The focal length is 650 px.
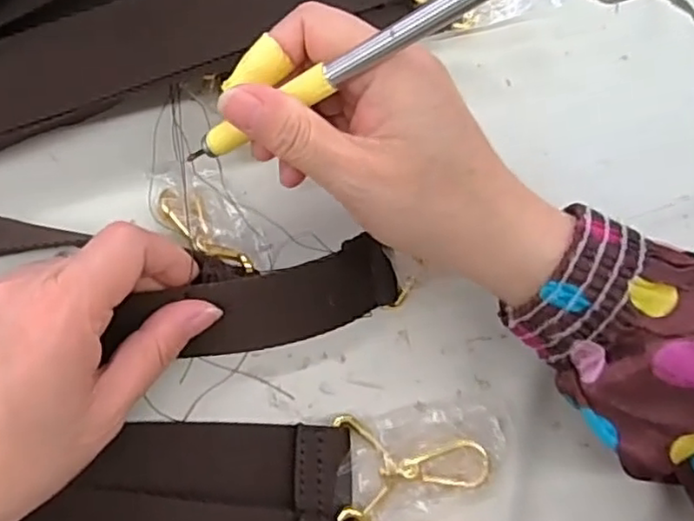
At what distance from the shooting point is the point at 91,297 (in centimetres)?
20.6

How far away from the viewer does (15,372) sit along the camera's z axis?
0.195 meters

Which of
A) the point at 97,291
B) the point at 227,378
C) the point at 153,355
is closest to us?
the point at 97,291

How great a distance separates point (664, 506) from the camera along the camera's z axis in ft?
0.974

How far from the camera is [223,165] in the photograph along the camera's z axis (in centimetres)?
29.8

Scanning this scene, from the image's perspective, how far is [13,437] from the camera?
199mm

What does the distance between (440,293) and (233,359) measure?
0.096 meters

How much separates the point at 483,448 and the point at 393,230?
10.4 cm

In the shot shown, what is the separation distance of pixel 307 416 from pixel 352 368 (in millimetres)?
28

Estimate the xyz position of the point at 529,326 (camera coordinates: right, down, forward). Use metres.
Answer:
(0.063, 0.023, 0.251)

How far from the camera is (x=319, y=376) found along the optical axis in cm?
28.7

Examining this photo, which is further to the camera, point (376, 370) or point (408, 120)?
point (376, 370)

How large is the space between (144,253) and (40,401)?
0.190 ft

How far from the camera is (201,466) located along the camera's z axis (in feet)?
0.890

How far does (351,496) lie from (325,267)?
0.091m

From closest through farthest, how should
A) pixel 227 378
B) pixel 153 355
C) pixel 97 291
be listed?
1. pixel 97 291
2. pixel 153 355
3. pixel 227 378

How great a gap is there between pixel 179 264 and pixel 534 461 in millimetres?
169

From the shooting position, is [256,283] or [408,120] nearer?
[408,120]

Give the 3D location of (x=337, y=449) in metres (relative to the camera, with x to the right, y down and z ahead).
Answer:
(-0.006, 0.075, 0.273)

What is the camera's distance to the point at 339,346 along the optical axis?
0.290 meters

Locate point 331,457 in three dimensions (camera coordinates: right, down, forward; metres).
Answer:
(-0.009, 0.078, 0.272)

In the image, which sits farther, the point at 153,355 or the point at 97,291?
the point at 153,355

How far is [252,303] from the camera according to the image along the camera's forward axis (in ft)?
0.837
